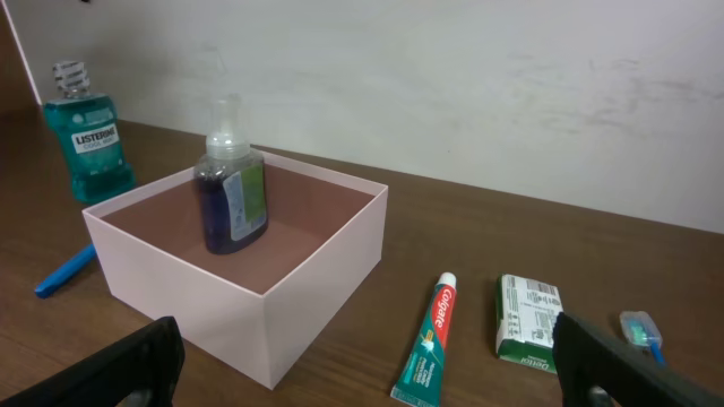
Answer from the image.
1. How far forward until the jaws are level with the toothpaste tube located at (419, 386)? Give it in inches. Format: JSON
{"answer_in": 4.5}
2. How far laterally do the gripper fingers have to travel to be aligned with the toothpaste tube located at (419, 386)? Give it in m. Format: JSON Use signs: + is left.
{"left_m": -0.043}
